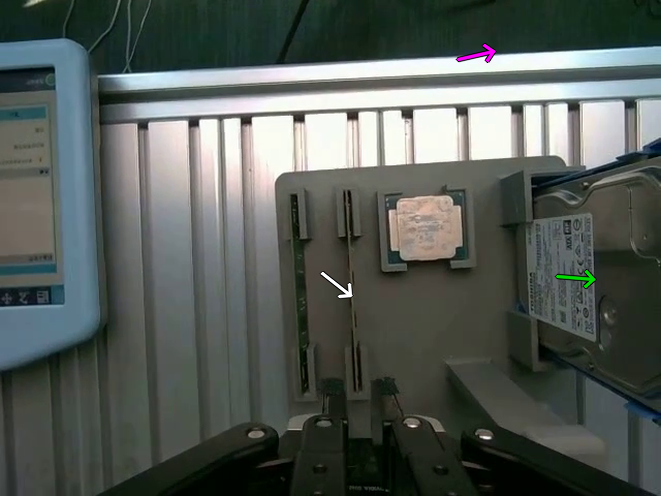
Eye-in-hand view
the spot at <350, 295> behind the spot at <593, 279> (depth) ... 9.4 cm
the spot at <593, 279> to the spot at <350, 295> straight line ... 14.6 cm
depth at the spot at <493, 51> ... 109.4 cm
